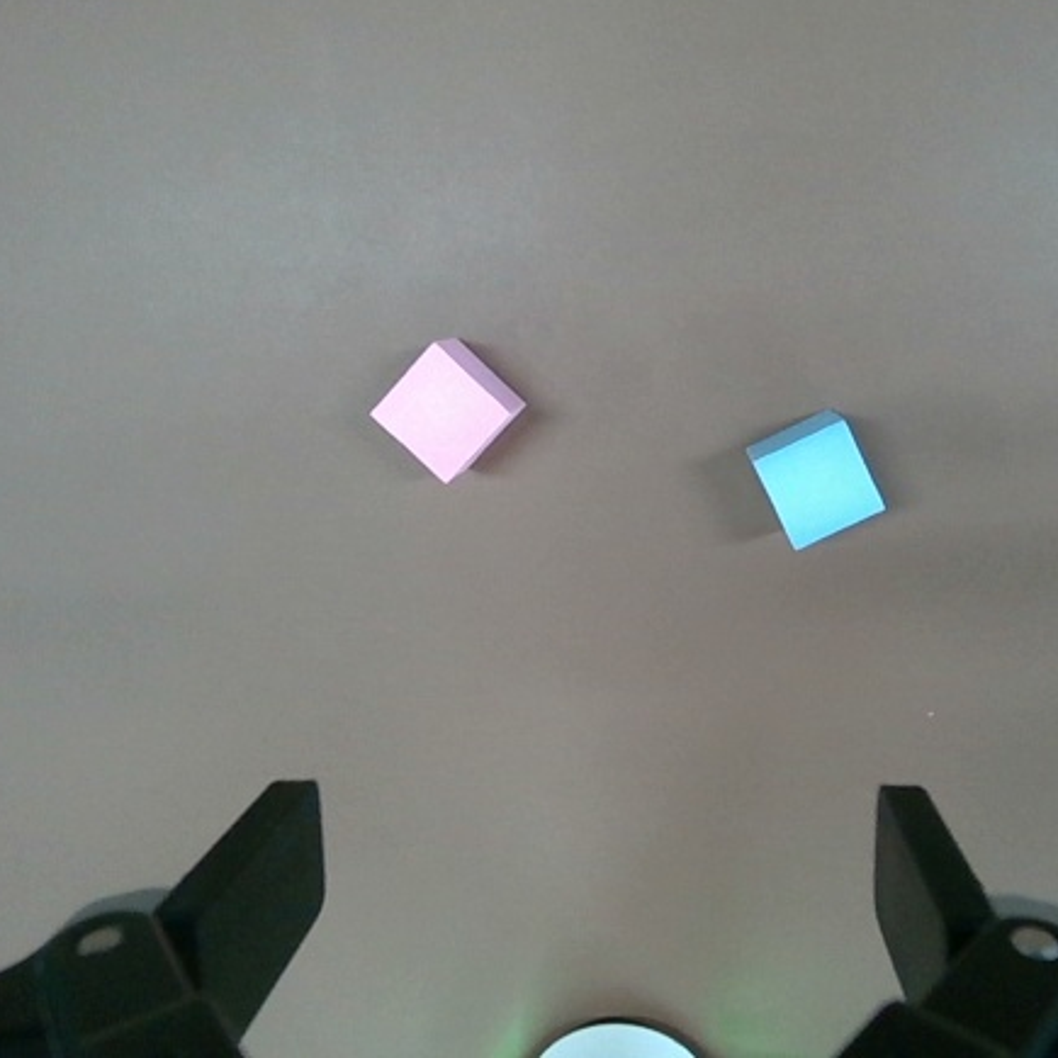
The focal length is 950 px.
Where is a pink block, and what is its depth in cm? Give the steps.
Location: (446, 412)
Endpoints: (406, 370), (487, 444)
Size in the image = √((487 - 406)² + (444 - 370)²) = 110 px
Actual size ≈ 6.5 cm
Depth = focal length × actual size / size in the image = 950 × 6.5 / 110 = 56.1 cm
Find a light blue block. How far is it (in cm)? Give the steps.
Location: (813, 475)
Endpoints: (772, 500), (862, 457)
Size in the image = √((862 - 772)² + (500 - 457)²) = 100 px
Actual size ≈ 5.9 cm
Depth = focal length × actual size / size in the image = 950 × 5.9 / 100 = 56.0 cm
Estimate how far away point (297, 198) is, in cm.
59.8
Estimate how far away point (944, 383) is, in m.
0.61
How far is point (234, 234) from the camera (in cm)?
60.3
